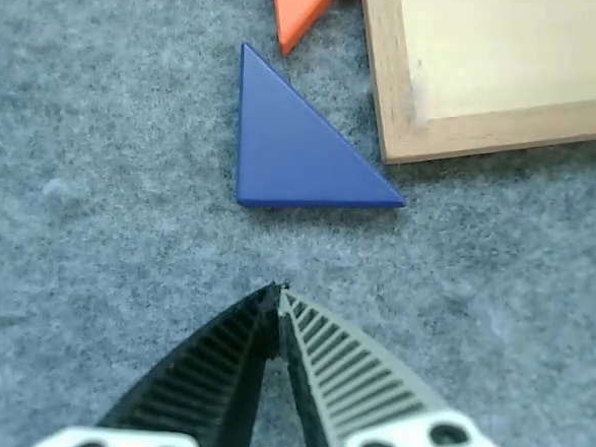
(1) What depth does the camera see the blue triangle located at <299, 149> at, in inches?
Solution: ~5.1 in
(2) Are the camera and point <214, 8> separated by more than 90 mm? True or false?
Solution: true
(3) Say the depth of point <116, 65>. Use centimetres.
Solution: ~14.3 cm
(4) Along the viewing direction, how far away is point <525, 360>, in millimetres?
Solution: ~128 mm
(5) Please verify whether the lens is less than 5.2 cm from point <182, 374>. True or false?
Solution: false
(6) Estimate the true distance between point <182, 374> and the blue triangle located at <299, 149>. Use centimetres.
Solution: ~6.7 cm
